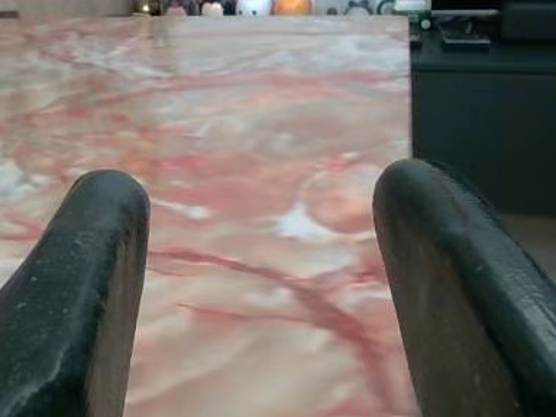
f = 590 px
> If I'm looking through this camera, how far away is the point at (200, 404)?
245 mm
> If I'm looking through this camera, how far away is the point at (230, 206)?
388 mm
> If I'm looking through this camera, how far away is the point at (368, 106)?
549 mm
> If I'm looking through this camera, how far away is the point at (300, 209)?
382 mm
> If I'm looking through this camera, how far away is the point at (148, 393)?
250 mm
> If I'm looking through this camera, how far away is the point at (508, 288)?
68 mm
